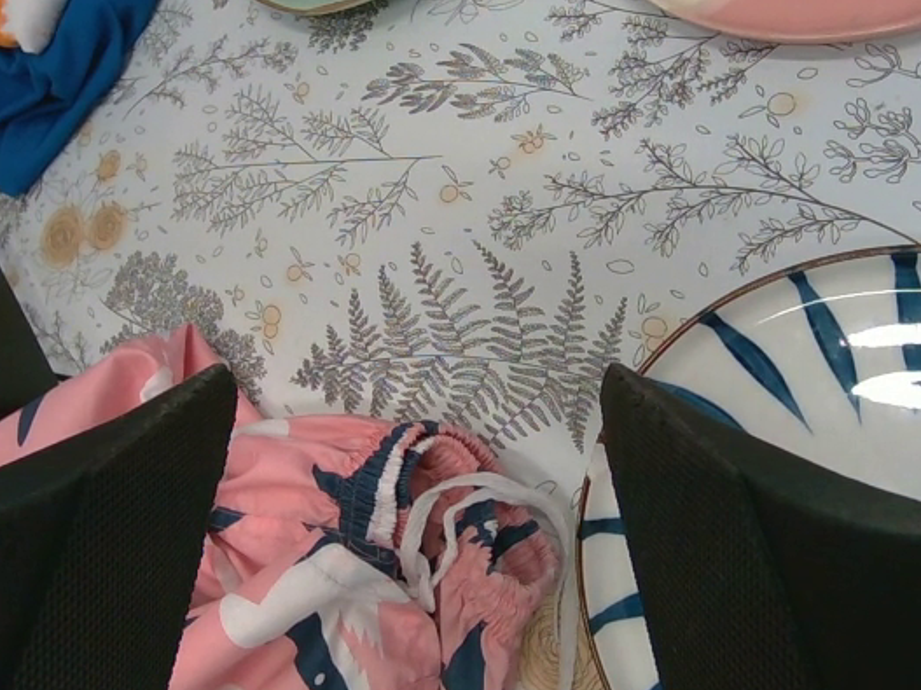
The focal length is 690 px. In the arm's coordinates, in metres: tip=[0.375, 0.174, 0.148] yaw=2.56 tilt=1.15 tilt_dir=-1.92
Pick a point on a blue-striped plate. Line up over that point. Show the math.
Blue-striped plate: pixel (843, 357)
Where the gripper would land: (576, 408)
Offset right in the image ≈ 0.090 m
Offset up in the image ≈ 0.014 m
Image right, in the arm's axes = (cos(yaw), sin(yaw)) = (cos(2.56), sin(2.56)) = (-0.836, 0.549)
Image up, in the arm's axes = (-sin(yaw), cos(yaw)) = (-0.549, -0.836)
Move = offset right * image right + offset up * image up = 0.090 * (-0.836, 0.549) + 0.014 * (-0.549, -0.836) = (-0.083, 0.038) m
Goal = tip + move = (0.375, 0.174) + (-0.083, 0.038) = (0.292, 0.212) m
Length of the move = sqrt((-0.083)^2 + 0.038^2) = 0.091 m
Lined up before moving (within 0.02 m)? 0.091 >= 0.02, so no
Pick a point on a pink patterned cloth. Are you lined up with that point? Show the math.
Pink patterned cloth: pixel (306, 614)
Where the gripper would land: (576, 408)
Offset right in the image ≈ -0.072 m
Offset up in the image ≈ -0.067 m
Image right, in the arm's axes = (cos(yaw), sin(yaw)) = (cos(2.56), sin(2.56)) = (-0.836, 0.549)
Image up, in the arm's axes = (-sin(yaw), cos(yaw)) = (-0.549, -0.836)
Move = offset right * image right + offset up * image up = -0.072 * (-0.836, 0.549) + (-0.067) * (-0.549, -0.836) = (0.097, 0.016) m
Goal = tip + move = (0.375, 0.174) + (0.097, 0.016) = (0.472, 0.190) m
Length of the move = sqrt(0.097^2 + 0.016^2) = 0.098 m
Lined up (within 0.02 m)? 0.098 >= 0.02, so no
